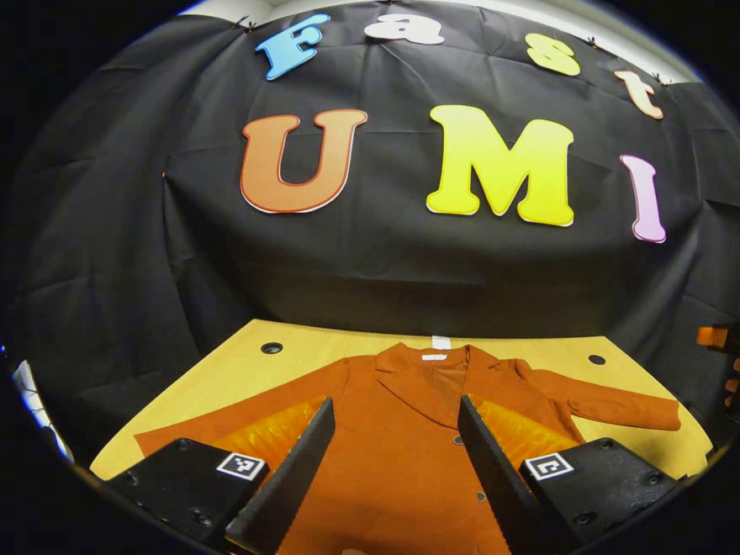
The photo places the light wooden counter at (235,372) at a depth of 47 cm.
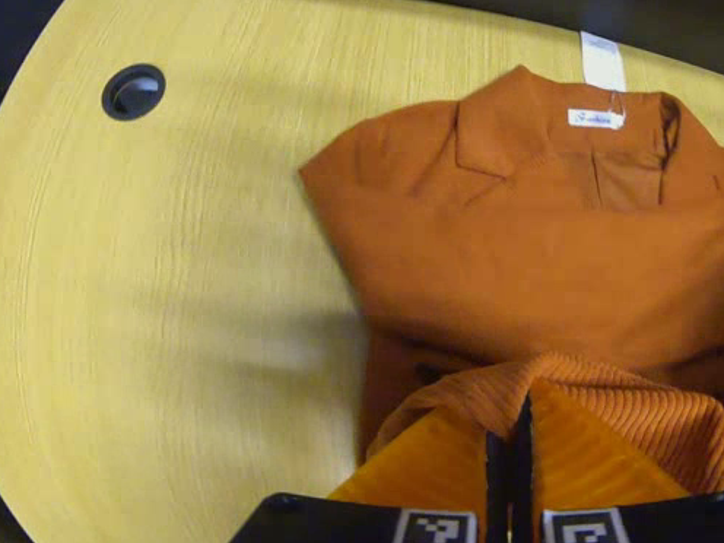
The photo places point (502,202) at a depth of 32 cm.
